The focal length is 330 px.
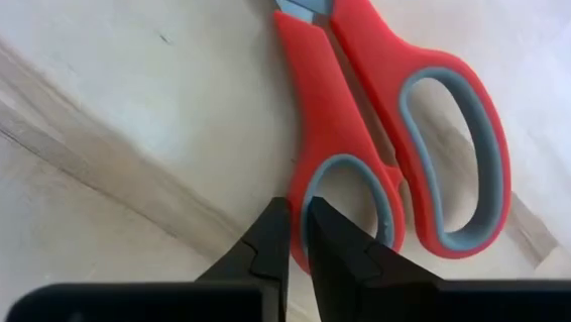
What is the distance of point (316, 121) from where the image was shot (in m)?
0.103

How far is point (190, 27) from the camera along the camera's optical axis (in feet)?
0.331

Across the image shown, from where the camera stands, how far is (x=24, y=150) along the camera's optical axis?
0.315 feet

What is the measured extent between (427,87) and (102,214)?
11.9 centimetres

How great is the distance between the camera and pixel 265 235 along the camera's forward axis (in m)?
0.077

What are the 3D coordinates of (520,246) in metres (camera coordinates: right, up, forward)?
(0.106, -0.039, 0.151)

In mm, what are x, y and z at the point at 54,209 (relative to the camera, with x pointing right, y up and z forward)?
(-74, -15, 101)

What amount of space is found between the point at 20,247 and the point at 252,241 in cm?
8.3

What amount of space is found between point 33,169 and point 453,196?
0.483ft

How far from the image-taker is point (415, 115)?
11.9 centimetres

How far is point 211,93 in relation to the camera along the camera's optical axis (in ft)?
0.349

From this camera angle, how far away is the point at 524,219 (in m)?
0.149

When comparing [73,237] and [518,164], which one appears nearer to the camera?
[73,237]

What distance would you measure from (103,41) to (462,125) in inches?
4.94

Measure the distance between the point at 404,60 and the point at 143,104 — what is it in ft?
0.271

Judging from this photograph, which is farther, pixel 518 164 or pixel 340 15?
pixel 518 164

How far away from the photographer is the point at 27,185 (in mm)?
98

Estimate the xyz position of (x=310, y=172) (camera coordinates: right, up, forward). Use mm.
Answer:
(8, -3, 105)

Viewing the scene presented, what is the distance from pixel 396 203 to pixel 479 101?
42mm

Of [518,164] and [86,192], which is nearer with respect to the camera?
[86,192]

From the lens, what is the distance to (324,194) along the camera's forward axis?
0.373ft
